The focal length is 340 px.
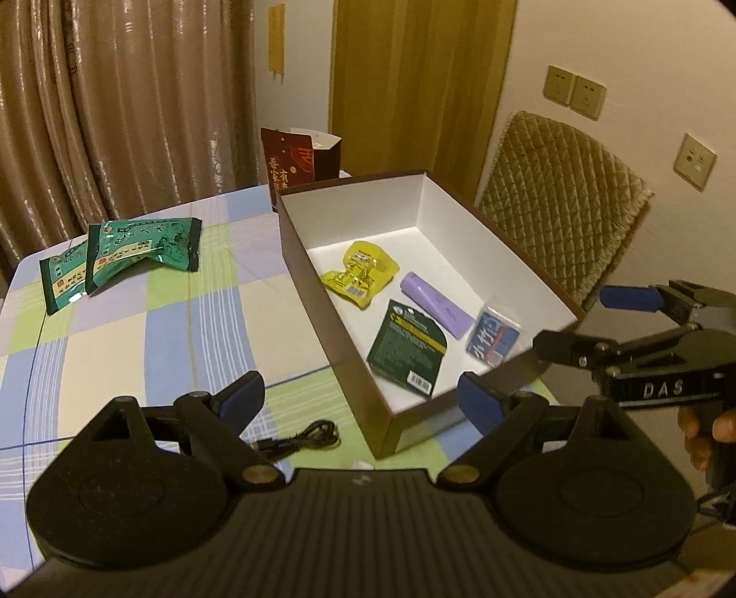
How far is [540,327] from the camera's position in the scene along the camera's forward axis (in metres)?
0.375

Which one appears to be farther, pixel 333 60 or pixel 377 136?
pixel 377 136

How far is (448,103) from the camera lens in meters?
0.747

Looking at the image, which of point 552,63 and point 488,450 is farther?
point 552,63

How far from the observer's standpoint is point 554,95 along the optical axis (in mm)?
642

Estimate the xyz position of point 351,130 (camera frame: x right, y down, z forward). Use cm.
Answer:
(-2.3, -35.3, 69.1)

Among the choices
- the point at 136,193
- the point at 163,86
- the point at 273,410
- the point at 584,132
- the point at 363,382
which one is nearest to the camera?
the point at 363,382

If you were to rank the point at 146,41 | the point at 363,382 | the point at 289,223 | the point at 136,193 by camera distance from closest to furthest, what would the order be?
the point at 363,382 < the point at 289,223 < the point at 146,41 < the point at 136,193

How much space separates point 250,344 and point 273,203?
295 mm

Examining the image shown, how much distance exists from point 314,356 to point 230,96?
126.0cm

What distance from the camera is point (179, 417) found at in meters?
0.079

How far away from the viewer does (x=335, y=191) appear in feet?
1.576

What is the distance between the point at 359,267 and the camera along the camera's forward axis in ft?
1.575

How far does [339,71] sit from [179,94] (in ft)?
2.976

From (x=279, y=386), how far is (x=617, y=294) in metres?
0.349

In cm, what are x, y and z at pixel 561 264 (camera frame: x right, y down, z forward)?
(47.3, -6.6, 71.7)

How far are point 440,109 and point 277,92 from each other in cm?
51.7

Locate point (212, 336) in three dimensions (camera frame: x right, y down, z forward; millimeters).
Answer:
(-192, 56, 408)

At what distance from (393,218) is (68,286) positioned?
57.4 centimetres

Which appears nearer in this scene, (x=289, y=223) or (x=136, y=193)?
(x=289, y=223)

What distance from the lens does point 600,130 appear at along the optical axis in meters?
0.574

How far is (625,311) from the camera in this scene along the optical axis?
25.84 inches

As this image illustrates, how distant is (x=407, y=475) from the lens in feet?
0.191
